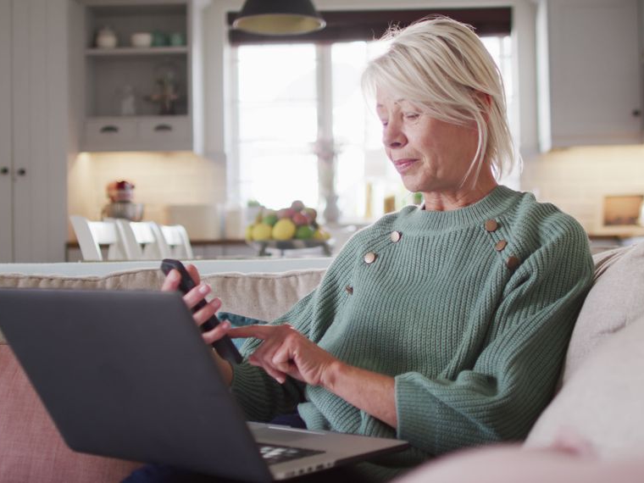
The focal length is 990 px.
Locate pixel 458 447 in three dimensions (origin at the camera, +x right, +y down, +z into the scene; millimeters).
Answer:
(174, 262, 1248)

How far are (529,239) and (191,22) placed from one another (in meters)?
5.48

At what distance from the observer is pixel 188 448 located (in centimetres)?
104

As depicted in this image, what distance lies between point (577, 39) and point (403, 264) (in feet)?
17.2

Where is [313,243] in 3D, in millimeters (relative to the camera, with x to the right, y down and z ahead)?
(-34, 8, 3778)

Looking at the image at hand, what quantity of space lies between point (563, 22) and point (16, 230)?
3.76 metres

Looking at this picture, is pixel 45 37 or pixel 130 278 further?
pixel 45 37

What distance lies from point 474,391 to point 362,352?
0.26 meters

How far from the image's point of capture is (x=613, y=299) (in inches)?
48.9

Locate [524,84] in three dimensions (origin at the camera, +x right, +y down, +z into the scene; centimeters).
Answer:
(138, -107, 669)

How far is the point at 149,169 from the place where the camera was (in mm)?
6912

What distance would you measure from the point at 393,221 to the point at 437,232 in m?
0.16

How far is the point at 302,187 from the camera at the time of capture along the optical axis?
23.3 ft

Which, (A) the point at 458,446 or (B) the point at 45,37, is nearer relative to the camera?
(A) the point at 458,446

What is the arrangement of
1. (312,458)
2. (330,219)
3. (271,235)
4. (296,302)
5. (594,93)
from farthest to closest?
(594,93)
(330,219)
(271,235)
(296,302)
(312,458)

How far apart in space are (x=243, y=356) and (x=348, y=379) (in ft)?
1.27

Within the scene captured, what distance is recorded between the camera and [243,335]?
4.34 ft

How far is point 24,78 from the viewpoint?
21.0ft

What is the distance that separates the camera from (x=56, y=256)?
6.34 meters

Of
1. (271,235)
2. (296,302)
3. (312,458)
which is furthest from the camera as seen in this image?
(271,235)

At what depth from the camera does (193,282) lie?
1295 millimetres

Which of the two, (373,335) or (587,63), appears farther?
(587,63)

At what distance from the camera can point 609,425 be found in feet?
2.03
